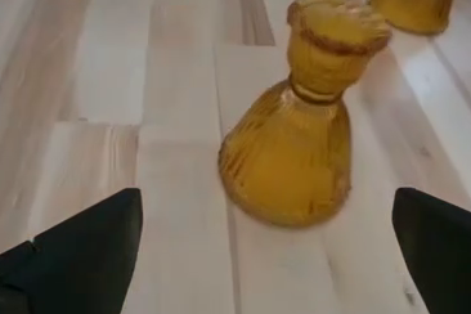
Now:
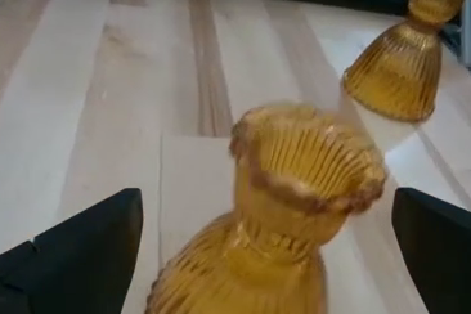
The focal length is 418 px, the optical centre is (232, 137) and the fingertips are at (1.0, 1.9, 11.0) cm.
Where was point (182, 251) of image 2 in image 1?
[241, 119]
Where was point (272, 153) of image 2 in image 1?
[315, 22]
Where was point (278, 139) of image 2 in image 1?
[319, 15]
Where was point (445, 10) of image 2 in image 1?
out of view
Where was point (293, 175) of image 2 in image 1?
[329, 33]
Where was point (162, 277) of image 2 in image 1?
[228, 138]
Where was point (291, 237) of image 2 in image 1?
[325, 79]
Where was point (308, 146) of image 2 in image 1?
[340, 19]
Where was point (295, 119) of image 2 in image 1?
[331, 2]
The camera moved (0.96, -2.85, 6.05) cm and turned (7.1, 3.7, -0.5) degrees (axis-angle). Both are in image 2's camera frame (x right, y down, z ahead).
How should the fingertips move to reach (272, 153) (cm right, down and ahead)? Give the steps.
Match in image 1: (315, 22)
Lens distortion: small
Without the rotation = (315, 22) rotated by (-7.1, -3.7, 0.5) degrees = (286, 78)
Shift in y = 78 − 153 = -75 px
Pixels from centre = 78 − 137 = -59 px
Depth = (focal length × move down − pixels from centre × move ahead) / shift = (418 × (-2.85) − (-59) × 6.05) / (-75) = (-1191.3 − (-356.95)) / (-75) = -834.35 / (-75) = 11.1 cm
Right of the camera = (x − centre x) × depth / focal length = (272 − 232) × 11.1 / 418 = 1.1 cm
Down from the camera = (y − centre y) × depth / focal length = (153 − 137) × 11.1 / 418 = 0.4 cm
Offset = (right, down, depth) − fingertips = (1.1, 0.4, 11.1) − (1.0, 1.9, 11.0) = (0.1, -1.5, 0.1) cm
Is that point where the fingertips would close? maybe
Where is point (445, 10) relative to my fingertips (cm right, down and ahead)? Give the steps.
Match in image 1: out of view, so can't triangulate
Depth ≈ 27.1 cm
Right of the camera ≈ 14.0 cm
Down from the camera ≈ -8.3 cm
Offset = (right, down, depth) − fingertips = (14.0, -8.3, 27.1) − (1.0, 1.9, 11.0) = (13.0, -10.2, 16.1) cm
Is that point where the fingertips would close? no
